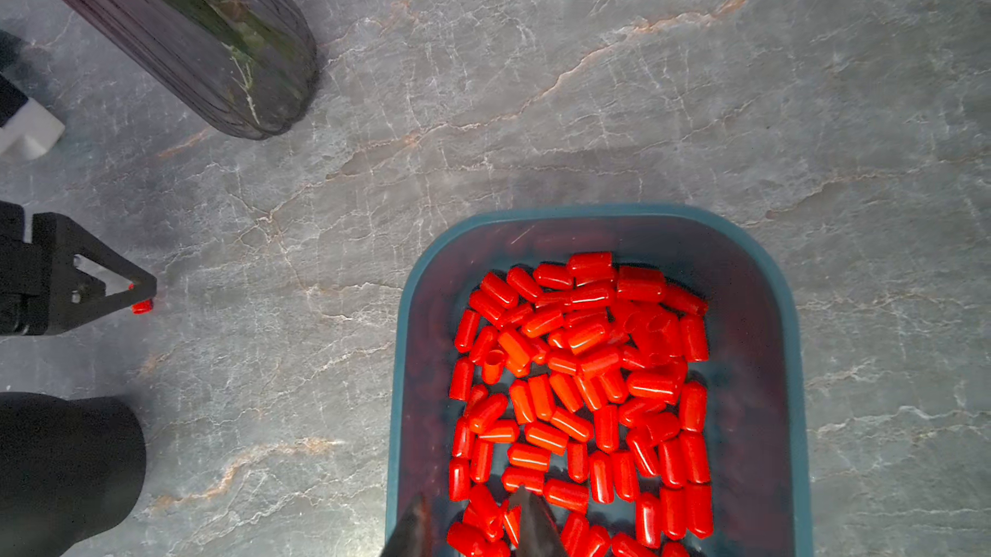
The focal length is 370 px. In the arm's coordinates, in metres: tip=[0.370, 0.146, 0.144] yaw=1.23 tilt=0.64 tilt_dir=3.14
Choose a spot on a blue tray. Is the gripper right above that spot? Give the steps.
Blue tray: pixel (756, 554)
Where the gripper would land: (521, 433)
Error right in the image ≈ 0.101 m
Error up in the image ≈ -0.037 m
Image right, in the arm's axes = (cos(yaw), sin(yaw)) = (cos(1.23), sin(1.23)) = (0.334, 0.942)
Image up, in the arm's axes = (-sin(yaw), cos(yaw)) = (-0.942, 0.334)
Move = error right · image right + error up · image up = 0.101 · (0.334, 0.942) + (-0.037) · (-0.942, 0.334) = (0.069, 0.083) m
Goal = tip + move = (0.370, 0.146) + (0.069, 0.083) = (0.439, 0.229) m
Length of the move = √(0.069² + 0.083²) = 0.108 m
Lined up (within 0.02 m)? 0.108 ≥ 0.02, so no
